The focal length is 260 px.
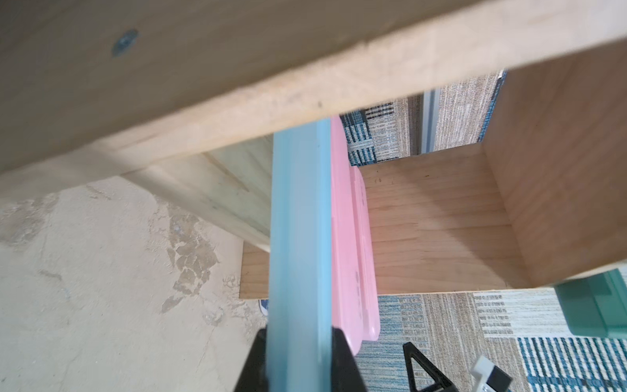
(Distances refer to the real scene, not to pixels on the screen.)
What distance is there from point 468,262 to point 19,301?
46.0cm

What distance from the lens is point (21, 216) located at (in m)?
0.197

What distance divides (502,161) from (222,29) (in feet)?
1.311

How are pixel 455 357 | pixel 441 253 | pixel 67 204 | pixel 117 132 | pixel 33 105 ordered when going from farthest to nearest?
pixel 455 357 > pixel 441 253 > pixel 67 204 > pixel 33 105 > pixel 117 132

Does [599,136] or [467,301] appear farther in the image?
[467,301]

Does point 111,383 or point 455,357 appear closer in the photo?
point 111,383

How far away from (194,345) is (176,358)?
0.030m

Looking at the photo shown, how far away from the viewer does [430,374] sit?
428mm

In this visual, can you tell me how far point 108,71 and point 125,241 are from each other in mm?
254

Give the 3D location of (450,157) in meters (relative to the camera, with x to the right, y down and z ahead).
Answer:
(0.212, -0.057, 0.421)

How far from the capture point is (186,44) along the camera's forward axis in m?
0.066

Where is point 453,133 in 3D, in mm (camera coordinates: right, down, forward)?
(343, -146, 667)

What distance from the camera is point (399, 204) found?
1.383 ft

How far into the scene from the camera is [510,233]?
1.171ft

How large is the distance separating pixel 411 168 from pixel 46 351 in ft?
1.528

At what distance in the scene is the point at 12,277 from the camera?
0.616 ft

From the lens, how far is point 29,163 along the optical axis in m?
0.072

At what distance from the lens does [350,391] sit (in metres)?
0.064

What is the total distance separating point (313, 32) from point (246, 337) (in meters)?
0.487

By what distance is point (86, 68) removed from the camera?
0.084 metres

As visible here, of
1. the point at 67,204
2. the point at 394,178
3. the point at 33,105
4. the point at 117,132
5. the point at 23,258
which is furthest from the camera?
the point at 394,178

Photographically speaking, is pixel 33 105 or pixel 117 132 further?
pixel 33 105

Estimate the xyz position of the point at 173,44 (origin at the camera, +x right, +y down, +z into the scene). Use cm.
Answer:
(-3.8, -3.8, 6.9)
